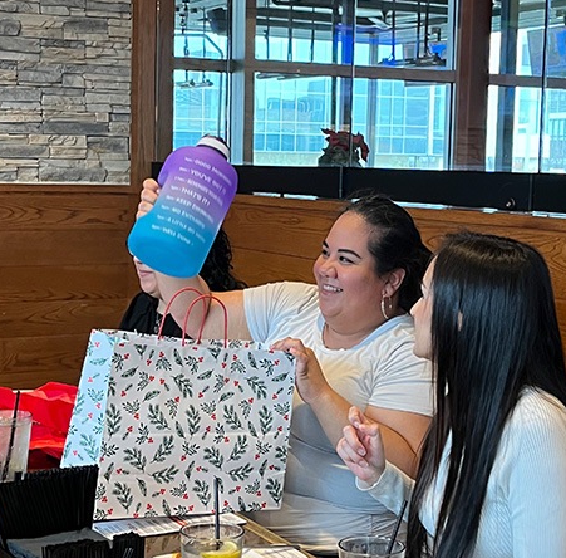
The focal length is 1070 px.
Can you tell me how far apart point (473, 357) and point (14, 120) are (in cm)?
298

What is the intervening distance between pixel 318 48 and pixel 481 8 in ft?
2.22

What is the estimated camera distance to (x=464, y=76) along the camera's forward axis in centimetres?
342

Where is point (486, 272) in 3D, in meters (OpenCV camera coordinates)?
(0.33, -0.01, 1.73)

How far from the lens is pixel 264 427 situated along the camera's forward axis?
71.9 inches

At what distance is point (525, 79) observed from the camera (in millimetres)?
3035

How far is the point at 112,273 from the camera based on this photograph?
459 cm

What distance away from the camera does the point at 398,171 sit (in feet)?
11.1

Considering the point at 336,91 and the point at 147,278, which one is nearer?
the point at 147,278

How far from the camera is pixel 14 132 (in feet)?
14.0

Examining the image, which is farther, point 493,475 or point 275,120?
point 275,120

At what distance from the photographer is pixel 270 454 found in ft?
6.02

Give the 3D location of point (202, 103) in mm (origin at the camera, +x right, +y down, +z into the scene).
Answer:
(-326, -710, 4324)

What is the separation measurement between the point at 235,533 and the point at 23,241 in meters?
3.21

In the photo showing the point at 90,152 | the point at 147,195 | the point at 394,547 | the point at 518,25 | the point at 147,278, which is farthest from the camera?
the point at 90,152

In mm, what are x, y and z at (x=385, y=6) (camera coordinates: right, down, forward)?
(347, -916, 3620)

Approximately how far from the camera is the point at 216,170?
189 centimetres

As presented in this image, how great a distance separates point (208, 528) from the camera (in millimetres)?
1360

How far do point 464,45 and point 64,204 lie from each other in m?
1.85

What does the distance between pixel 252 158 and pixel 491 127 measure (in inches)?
44.6

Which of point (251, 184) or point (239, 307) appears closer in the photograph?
point (239, 307)

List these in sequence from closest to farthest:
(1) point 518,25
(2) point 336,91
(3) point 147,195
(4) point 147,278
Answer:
(3) point 147,195 → (4) point 147,278 → (1) point 518,25 → (2) point 336,91

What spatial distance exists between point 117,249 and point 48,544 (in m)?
3.34
